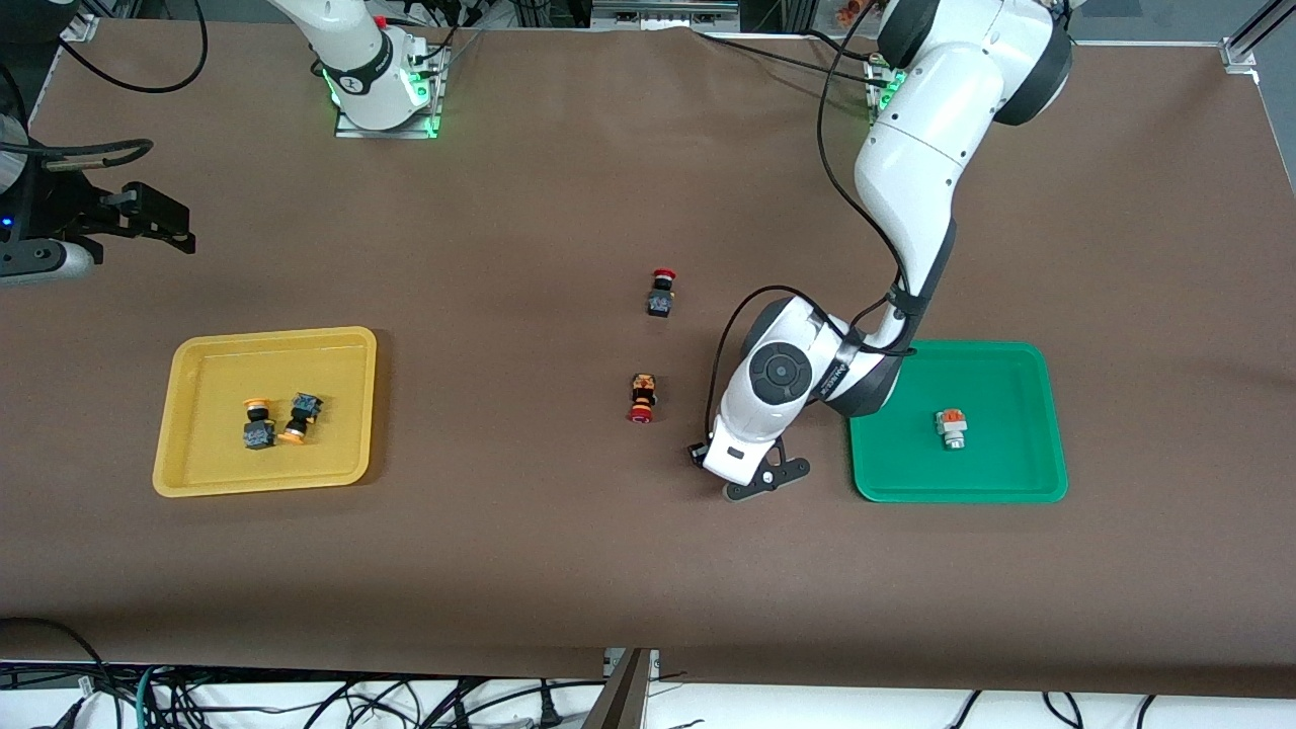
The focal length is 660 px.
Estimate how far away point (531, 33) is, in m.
1.33
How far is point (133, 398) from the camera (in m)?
1.09
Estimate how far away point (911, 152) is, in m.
0.68
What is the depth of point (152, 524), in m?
1.02
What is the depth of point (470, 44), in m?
1.32
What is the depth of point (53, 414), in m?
1.08
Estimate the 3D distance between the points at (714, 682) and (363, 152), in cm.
110.3
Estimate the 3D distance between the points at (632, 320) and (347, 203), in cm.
57.1
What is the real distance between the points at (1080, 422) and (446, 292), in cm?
108.5
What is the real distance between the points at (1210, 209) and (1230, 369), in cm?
31.4
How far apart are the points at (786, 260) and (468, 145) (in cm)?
63.4
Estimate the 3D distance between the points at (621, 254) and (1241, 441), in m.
1.06
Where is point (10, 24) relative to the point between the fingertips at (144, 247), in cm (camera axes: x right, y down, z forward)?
10.9, -9.7, -25.5
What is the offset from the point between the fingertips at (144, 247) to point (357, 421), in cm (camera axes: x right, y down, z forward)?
5.2, 21.2, 38.2
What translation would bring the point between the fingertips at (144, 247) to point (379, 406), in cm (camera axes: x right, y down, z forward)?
7.8, 18.9, 40.0
